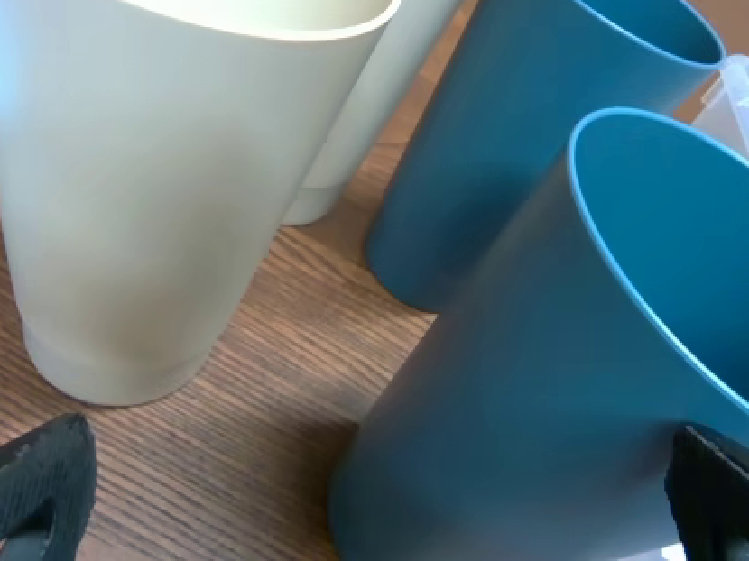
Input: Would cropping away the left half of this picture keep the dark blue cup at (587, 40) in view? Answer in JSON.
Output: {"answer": "yes"}
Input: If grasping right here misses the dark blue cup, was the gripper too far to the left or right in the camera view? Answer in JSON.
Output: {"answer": "left"}
